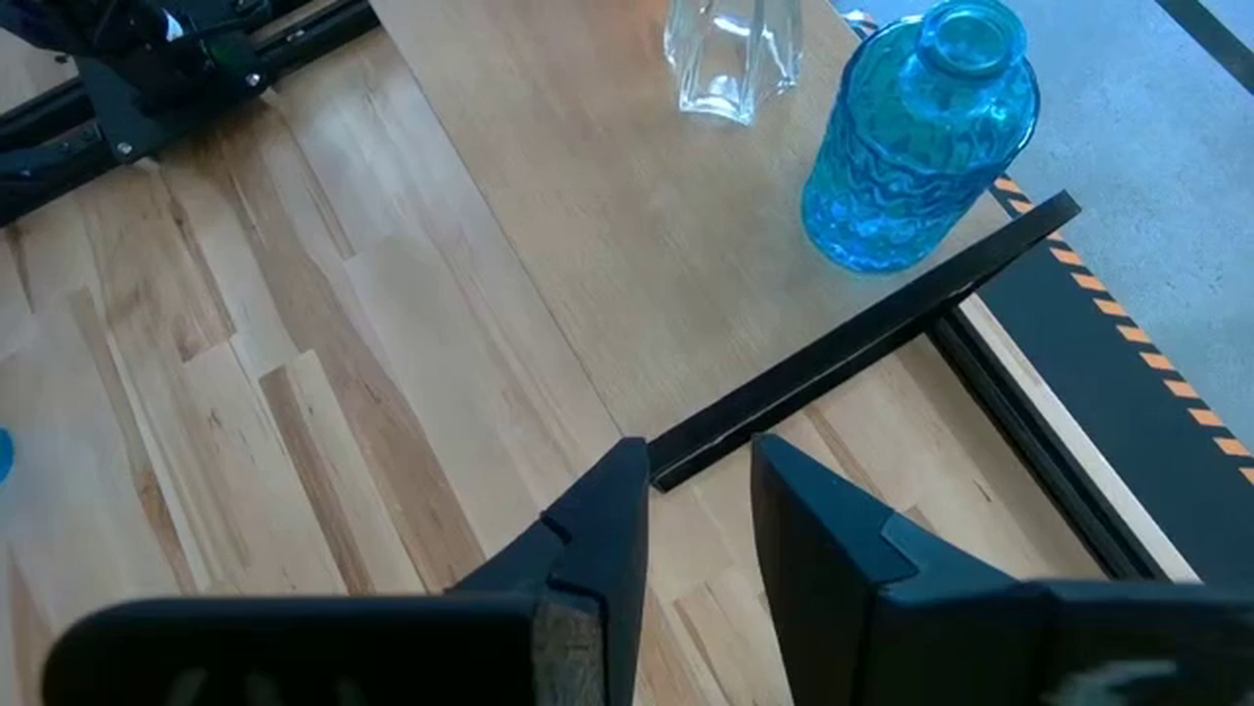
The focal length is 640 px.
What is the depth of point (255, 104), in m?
0.501
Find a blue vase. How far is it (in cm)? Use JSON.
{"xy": [937, 100], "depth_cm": 19.0}
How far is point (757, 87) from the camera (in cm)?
30.6
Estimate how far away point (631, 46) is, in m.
0.318
